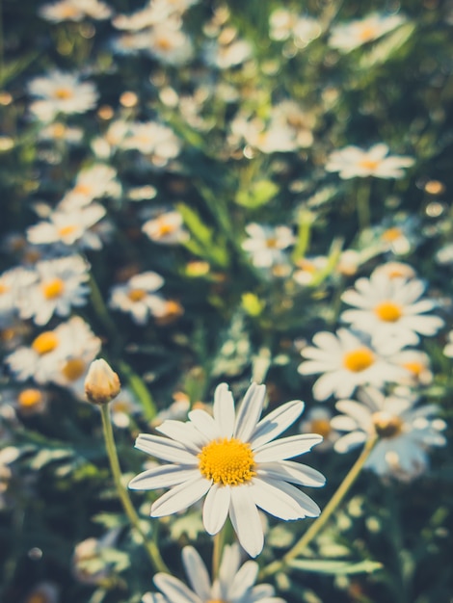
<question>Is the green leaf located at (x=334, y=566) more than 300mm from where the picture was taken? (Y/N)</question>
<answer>N</answer>
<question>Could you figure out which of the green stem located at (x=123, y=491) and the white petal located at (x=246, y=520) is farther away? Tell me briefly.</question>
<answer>The green stem.</answer>
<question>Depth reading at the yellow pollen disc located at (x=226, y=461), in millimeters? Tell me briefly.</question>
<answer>198mm.</answer>
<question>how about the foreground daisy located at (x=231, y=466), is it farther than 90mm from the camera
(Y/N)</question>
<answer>Y</answer>
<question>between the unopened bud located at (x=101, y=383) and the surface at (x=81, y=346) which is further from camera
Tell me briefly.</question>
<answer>Farther: the surface at (x=81, y=346)</answer>
